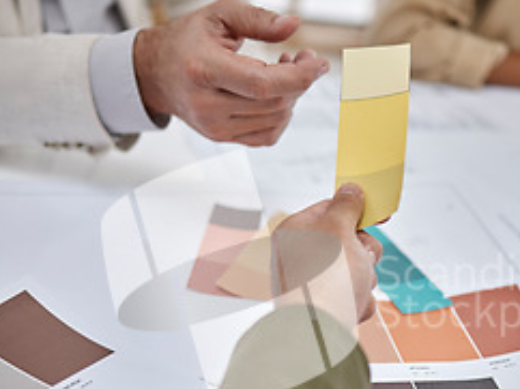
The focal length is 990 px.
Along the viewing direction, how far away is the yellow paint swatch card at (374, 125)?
0.760 m.
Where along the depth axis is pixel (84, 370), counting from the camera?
0.675 m.
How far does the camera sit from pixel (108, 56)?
0.862 m.
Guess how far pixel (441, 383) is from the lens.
0.711 m.
